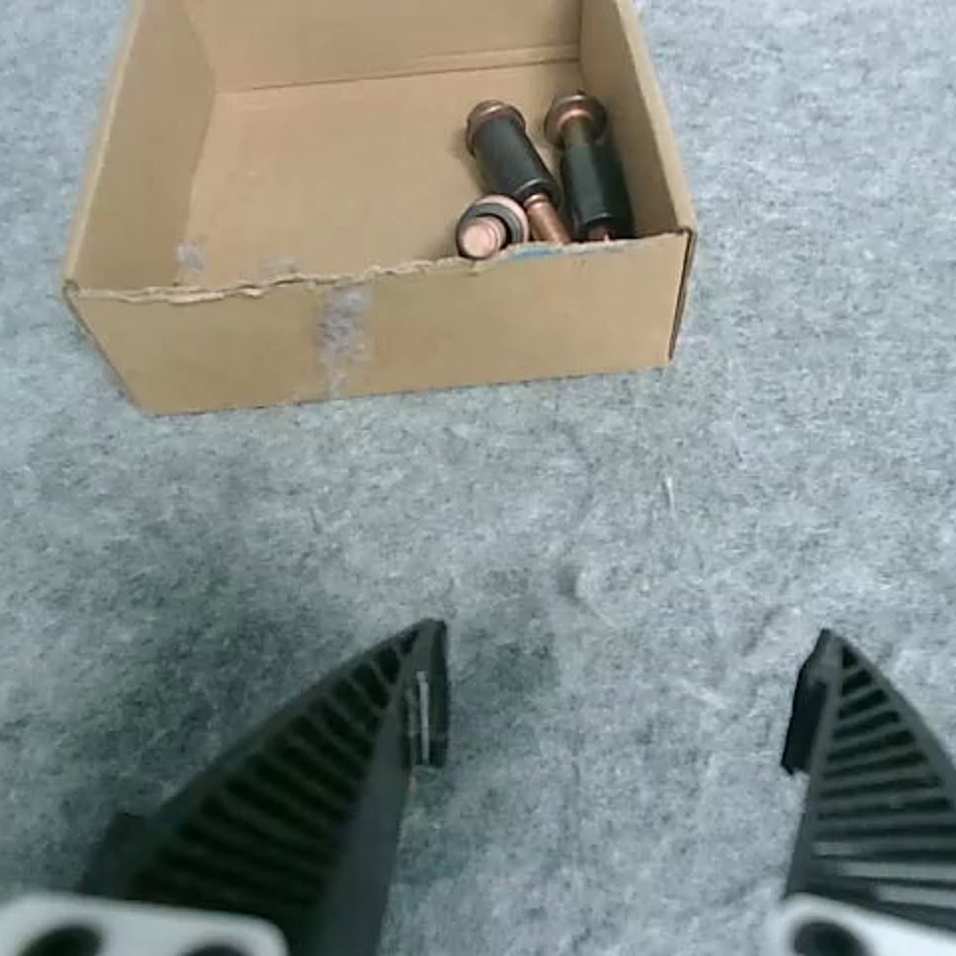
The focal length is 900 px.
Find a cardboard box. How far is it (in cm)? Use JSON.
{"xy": [281, 180], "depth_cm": 30.2}
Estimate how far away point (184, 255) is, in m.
0.28
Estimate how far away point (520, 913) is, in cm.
17.8
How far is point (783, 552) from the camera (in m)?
0.22
